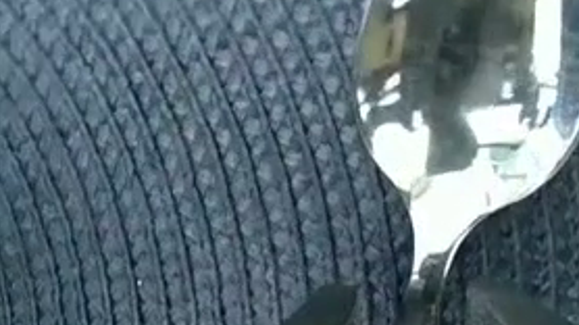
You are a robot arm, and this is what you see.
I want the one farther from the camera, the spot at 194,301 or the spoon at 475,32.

the spot at 194,301

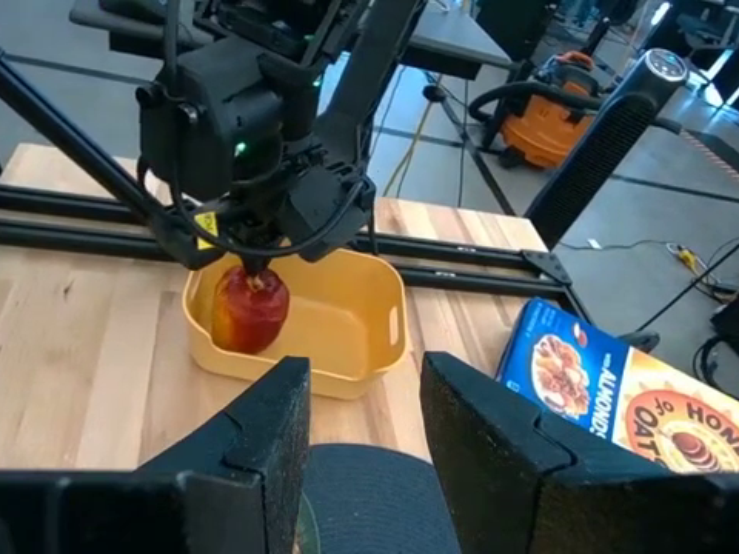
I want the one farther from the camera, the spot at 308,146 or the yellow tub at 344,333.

the yellow tub at 344,333

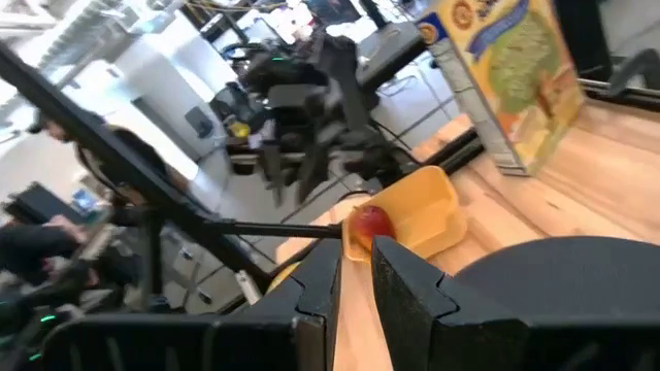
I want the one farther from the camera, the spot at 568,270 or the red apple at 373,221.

the red apple at 373,221

